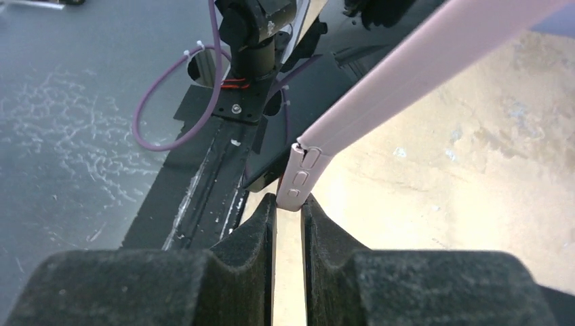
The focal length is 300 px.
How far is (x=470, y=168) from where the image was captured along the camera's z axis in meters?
0.386

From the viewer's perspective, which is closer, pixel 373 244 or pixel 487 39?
pixel 487 39

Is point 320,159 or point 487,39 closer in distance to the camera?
point 487,39

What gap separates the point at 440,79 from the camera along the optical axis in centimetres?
5.6

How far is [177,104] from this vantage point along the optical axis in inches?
16.29

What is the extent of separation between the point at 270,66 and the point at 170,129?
164 millimetres

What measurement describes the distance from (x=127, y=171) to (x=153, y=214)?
0.234 feet

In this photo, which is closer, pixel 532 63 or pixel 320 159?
pixel 320 159

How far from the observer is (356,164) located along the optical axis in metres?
0.383

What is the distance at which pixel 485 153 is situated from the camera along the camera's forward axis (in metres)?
0.399

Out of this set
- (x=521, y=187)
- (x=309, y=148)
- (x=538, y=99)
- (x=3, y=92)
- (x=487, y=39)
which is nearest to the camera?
(x=487, y=39)

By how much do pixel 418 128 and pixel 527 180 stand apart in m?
0.153

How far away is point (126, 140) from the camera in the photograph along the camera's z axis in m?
0.380

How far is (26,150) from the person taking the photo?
1.205 feet

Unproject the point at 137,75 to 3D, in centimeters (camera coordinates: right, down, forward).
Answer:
(-23.4, -13.9, 43.9)

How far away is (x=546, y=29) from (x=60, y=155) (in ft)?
2.716

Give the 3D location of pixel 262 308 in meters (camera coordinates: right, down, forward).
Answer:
(-0.007, 0.033, 0.070)

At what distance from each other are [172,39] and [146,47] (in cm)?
4.3

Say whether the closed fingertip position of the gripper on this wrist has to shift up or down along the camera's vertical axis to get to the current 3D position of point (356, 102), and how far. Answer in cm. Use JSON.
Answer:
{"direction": "up", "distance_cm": 3.0}

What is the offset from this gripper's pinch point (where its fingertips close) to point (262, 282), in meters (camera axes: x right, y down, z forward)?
(-0.006, 0.012, -0.080)

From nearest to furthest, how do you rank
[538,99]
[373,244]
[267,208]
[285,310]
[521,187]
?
[267,208]
[285,310]
[373,244]
[521,187]
[538,99]

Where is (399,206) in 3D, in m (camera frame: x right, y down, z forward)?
(0.129, 0.046, 0.355)

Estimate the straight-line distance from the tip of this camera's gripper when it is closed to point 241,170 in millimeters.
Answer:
229

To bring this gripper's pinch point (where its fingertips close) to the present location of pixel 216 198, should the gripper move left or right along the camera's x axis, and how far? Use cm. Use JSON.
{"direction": "left", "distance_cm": 8.8}

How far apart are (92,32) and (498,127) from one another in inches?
25.80

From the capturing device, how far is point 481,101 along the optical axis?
44.9 cm

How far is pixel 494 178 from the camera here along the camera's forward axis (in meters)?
0.381
